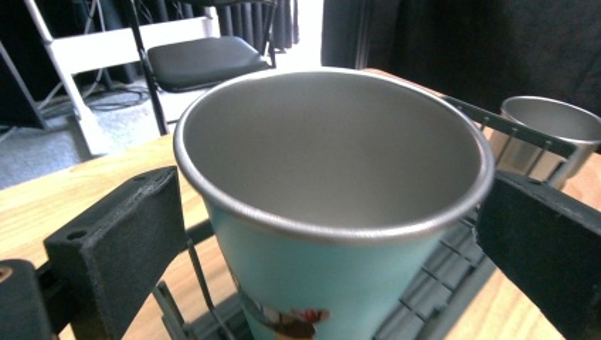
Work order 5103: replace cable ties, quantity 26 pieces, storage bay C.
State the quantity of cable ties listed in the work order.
The work order lists 26 pieces.
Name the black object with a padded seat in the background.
It is a chair.
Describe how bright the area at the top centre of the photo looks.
It is very bright and looks washed out.
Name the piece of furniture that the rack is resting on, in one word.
Table
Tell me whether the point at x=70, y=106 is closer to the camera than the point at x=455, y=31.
No.
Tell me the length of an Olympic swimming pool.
50 metres
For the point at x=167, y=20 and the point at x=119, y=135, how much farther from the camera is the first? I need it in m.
Compared with the point at x=119, y=135, the point at x=167, y=20 is farther from the lens by 0.25 m.
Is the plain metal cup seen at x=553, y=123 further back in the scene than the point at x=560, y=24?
No.
